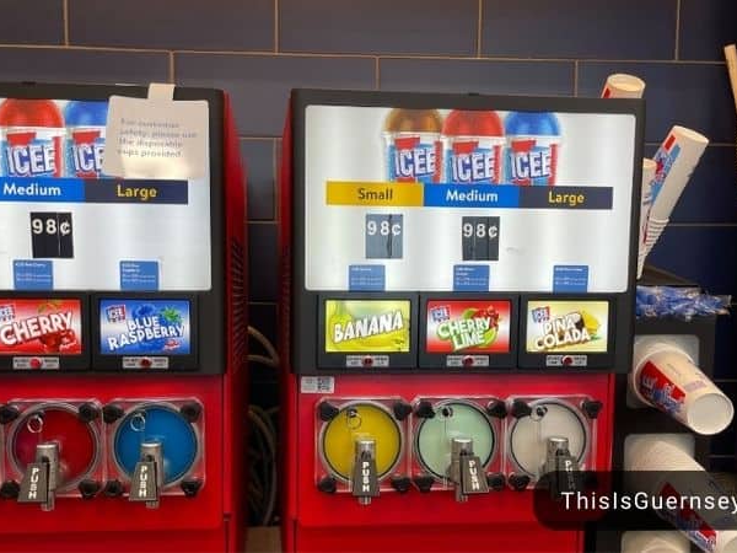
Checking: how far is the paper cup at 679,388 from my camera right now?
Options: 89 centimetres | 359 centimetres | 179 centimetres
89 centimetres
